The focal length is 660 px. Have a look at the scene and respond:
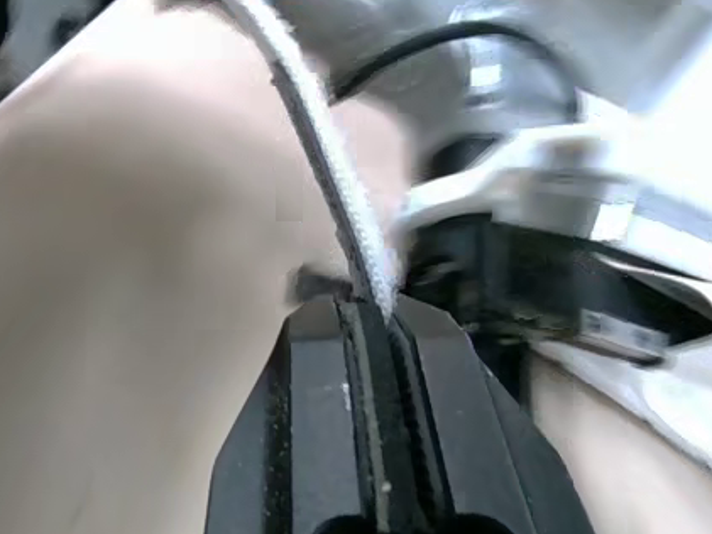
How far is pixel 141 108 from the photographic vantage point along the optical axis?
0.31 m

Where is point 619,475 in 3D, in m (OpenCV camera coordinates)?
(0.111, 0.089, 0.291)

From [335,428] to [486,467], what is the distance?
14 millimetres

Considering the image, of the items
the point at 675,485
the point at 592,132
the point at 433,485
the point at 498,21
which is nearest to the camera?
the point at 433,485

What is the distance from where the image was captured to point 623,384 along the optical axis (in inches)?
12.13

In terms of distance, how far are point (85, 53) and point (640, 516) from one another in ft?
1.09

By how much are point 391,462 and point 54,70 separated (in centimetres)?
30.7

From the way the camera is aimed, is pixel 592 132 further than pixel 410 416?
Yes

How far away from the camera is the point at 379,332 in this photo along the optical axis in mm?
78

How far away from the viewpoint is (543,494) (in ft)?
0.21

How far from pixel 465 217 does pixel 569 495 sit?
0.448 feet

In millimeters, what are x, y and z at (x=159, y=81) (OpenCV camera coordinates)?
(-103, -97, 336)

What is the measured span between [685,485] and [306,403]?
29.6 centimetres

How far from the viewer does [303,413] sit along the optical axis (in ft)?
0.21

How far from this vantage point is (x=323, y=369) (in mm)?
70

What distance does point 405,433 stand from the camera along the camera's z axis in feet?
0.22

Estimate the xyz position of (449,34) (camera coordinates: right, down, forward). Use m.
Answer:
(0.031, -0.077, 0.221)

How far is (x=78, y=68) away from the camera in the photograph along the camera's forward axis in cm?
31.4

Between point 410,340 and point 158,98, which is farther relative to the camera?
point 158,98

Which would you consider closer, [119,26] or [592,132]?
[592,132]

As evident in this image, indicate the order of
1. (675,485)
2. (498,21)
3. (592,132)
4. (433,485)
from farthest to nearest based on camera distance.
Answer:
1. (675,485)
2. (498,21)
3. (592,132)
4. (433,485)

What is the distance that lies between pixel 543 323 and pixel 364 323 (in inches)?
4.65

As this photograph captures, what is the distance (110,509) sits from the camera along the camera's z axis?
18.0 cm
